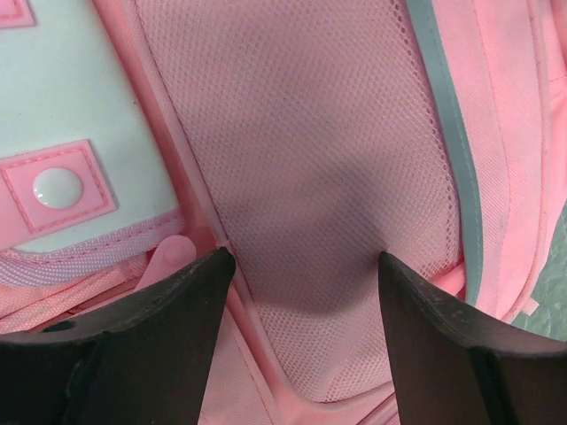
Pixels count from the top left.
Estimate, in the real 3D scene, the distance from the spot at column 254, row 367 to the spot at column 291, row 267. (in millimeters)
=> 46 millimeters
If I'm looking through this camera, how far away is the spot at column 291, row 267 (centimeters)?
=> 15.0 centimeters
